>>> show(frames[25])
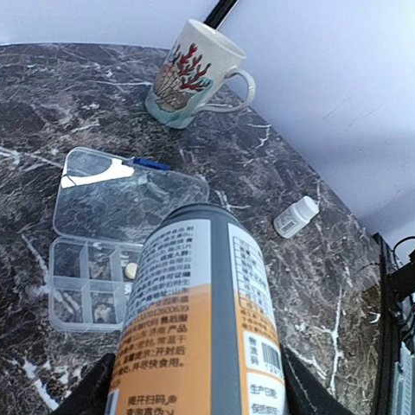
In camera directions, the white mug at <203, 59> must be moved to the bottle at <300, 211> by 127 millimetres to the right, 184 millimetres down and 38 millimetres forward.
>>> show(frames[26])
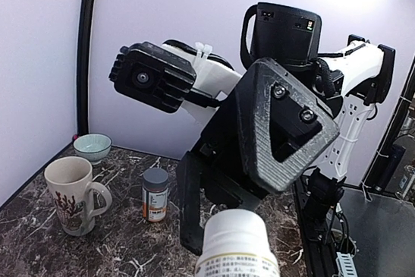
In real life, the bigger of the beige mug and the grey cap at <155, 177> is the beige mug.
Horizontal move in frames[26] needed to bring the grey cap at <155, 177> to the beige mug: left.
